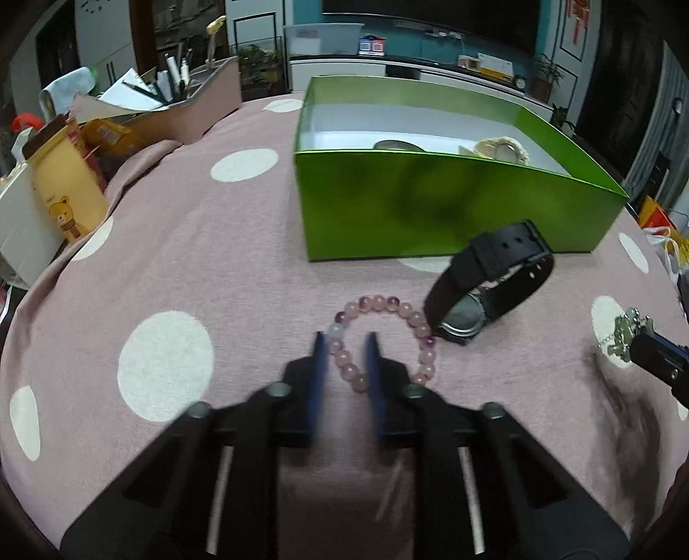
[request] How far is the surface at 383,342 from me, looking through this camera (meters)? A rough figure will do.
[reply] 0.13 m
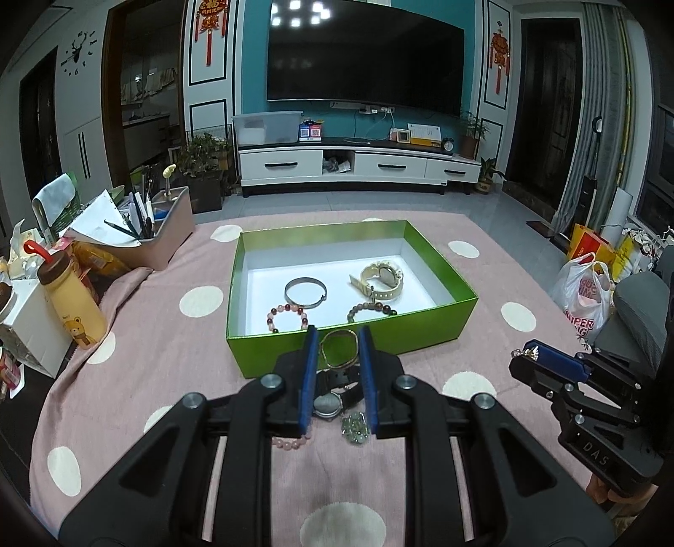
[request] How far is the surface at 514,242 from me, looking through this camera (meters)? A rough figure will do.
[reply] 1.51 m
